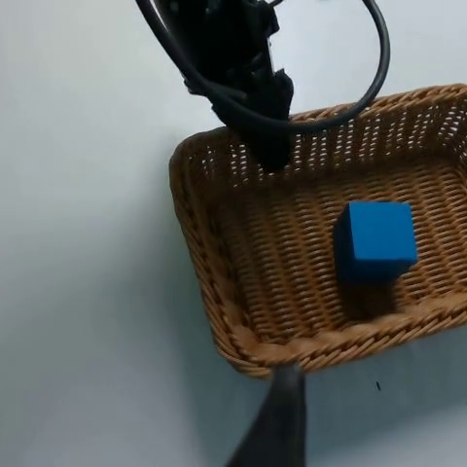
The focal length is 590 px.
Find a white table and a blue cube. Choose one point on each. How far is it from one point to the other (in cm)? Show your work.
White table: at (58, 195), depth ≈ 48.4 cm
Blue cube: at (377, 238), depth ≈ 44.6 cm
Gap in the image plane ≈ 25.5 cm
Depth gap = 48.4 − 44.6 = 3.8 cm
Straight-line distance = √(gap in the image plane² + depth gap²) = √(25.5² + 3.8²) = 25.8 cm
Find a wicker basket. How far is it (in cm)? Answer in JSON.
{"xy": [253, 321], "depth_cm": 46.5}
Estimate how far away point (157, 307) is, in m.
0.464
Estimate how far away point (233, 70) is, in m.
0.363
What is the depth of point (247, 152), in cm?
47.0
